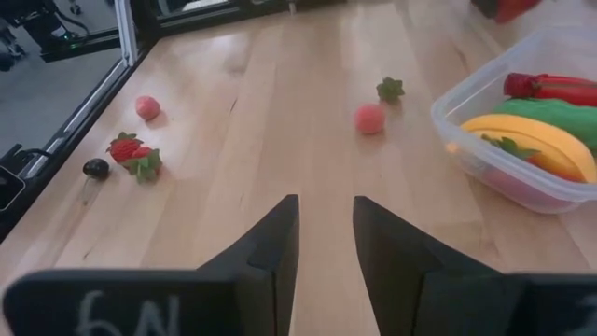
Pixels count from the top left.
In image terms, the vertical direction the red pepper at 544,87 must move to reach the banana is down.
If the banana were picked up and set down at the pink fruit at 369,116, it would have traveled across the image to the left.
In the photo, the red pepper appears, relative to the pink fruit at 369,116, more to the right.
